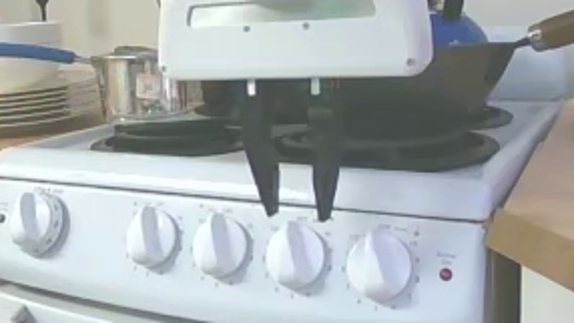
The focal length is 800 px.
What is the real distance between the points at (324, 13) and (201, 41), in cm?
9.6
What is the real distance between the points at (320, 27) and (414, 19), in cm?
6.5
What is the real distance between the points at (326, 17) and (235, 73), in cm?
7.9
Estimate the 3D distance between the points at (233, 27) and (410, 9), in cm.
12.8
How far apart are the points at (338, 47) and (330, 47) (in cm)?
0.6
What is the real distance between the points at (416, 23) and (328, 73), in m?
0.069
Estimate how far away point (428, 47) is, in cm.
51.4
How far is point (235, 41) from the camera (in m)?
0.560
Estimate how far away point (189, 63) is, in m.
0.580
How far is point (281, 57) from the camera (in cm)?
54.4
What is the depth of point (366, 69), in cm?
51.8
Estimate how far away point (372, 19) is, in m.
0.512
